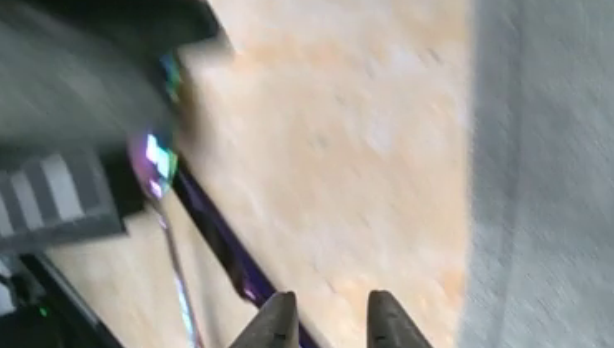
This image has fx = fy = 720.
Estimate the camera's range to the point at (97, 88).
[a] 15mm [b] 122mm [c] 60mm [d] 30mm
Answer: b
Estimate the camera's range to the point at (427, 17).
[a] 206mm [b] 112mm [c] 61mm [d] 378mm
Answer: a
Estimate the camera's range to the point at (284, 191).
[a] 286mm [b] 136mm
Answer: a
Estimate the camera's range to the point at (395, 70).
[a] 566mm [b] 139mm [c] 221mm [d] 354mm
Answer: c
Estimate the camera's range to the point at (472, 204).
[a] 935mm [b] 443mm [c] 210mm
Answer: c
